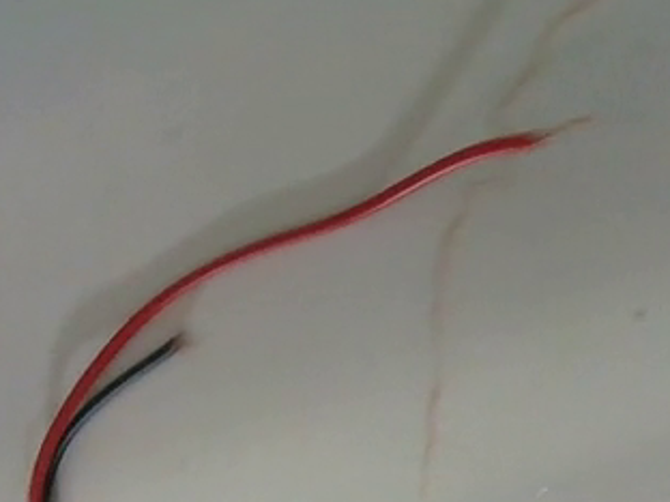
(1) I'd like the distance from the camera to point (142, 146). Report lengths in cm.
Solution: 19.2 centimetres
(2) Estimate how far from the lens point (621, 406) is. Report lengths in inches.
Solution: 6.9 inches
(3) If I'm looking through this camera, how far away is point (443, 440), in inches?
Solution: 7.4 inches
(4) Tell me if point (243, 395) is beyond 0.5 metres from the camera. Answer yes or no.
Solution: no
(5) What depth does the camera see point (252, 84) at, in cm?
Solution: 18.3 centimetres
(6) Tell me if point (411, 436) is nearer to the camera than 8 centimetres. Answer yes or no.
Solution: no
